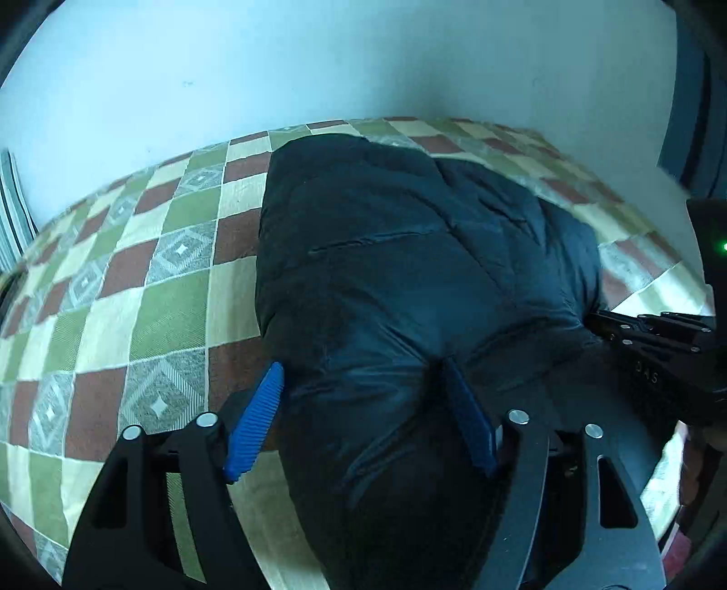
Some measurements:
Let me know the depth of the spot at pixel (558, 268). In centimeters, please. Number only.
15
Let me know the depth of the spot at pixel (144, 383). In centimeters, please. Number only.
19
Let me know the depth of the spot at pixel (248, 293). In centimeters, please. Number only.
26
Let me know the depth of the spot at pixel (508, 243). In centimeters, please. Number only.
15
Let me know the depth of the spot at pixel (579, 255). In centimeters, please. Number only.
16
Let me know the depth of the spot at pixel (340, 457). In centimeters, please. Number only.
9
